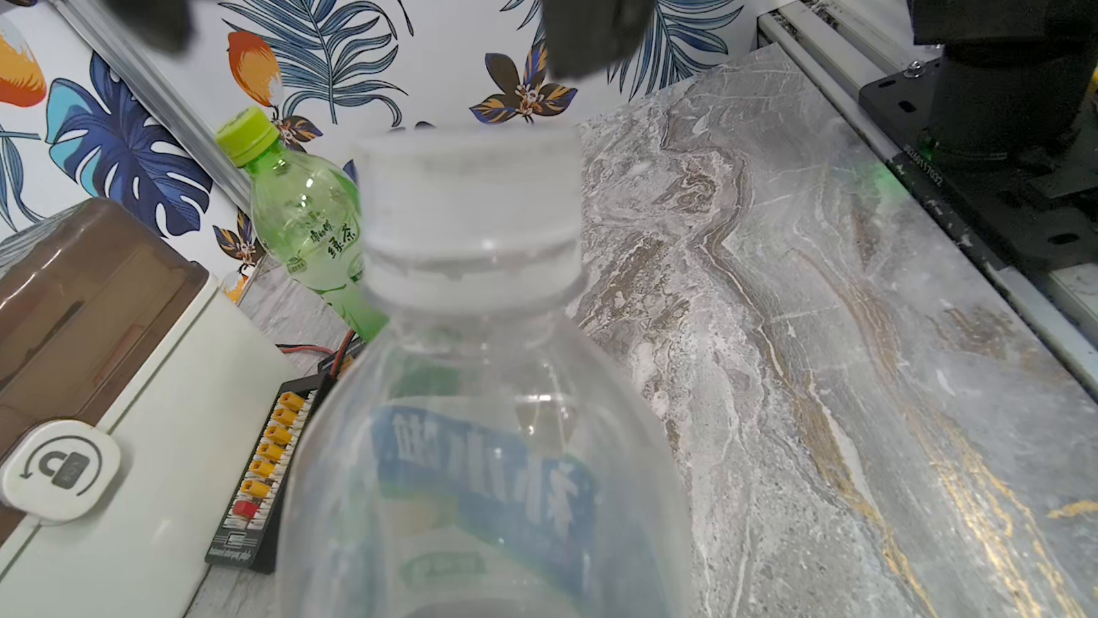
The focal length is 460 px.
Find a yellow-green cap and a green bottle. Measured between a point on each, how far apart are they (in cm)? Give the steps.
Yellow-green cap: at (246, 133), depth ≈ 24.8 cm
Green bottle: at (303, 226), depth ≈ 26.9 cm
Gap across the image ≈ 4.8 cm
Depth gap = 26.9 − 24.8 = 2.1 cm
Total distance = √(gap across the image² + depth gap²) = √(4.8² + 2.1²) = 5.2 cm
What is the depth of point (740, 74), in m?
0.472
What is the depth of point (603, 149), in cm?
49.5
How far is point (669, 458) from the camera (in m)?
0.266
